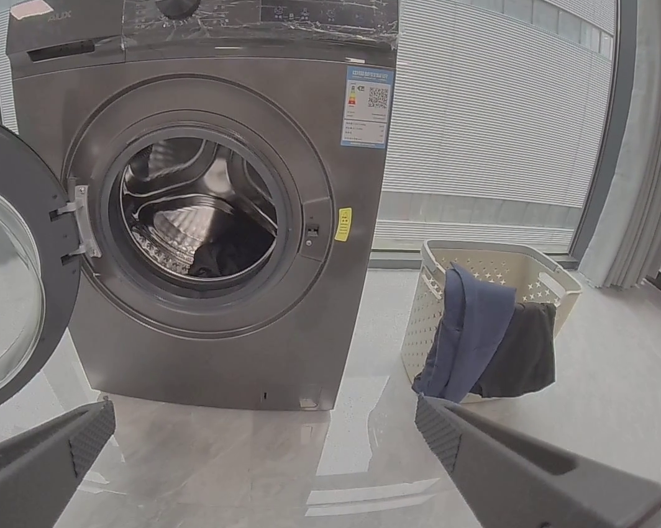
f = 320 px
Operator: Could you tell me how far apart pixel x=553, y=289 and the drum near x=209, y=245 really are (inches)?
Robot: The real-world distance between pixel x=553, y=289 and the drum near x=209, y=245 is approximately 34.4 in.
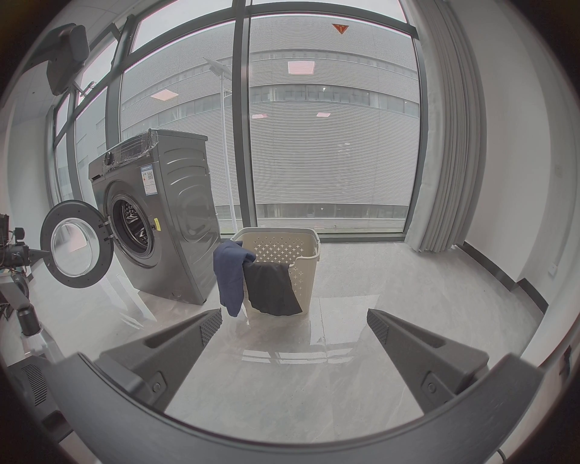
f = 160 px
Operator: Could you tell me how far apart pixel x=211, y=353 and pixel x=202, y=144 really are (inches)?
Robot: The real-world distance between pixel x=211, y=353 and pixel x=202, y=144 is approximately 38.4 in.
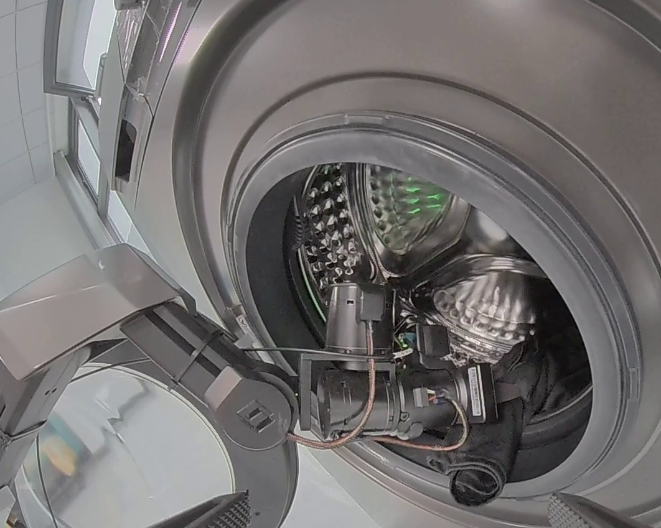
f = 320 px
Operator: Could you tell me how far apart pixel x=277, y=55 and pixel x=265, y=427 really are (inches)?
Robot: The real-world distance between pixel x=277, y=55 and pixel x=265, y=427 is approximately 8.6 in.
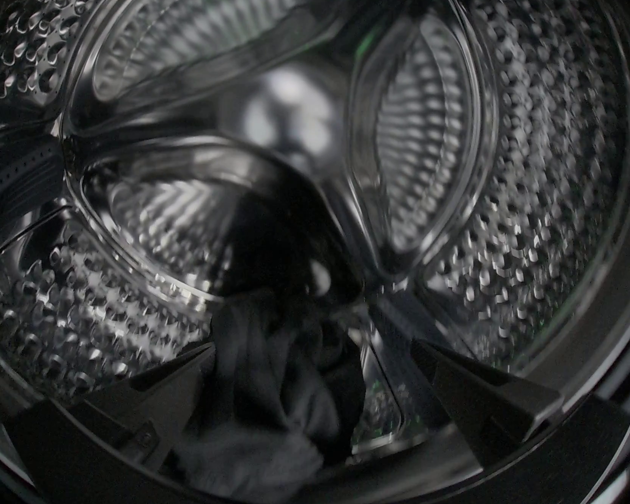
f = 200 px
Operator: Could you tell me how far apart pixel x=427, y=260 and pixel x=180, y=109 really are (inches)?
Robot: The real-world distance between pixel x=427, y=260 and pixel x=180, y=109 is approximately 12.6 in.
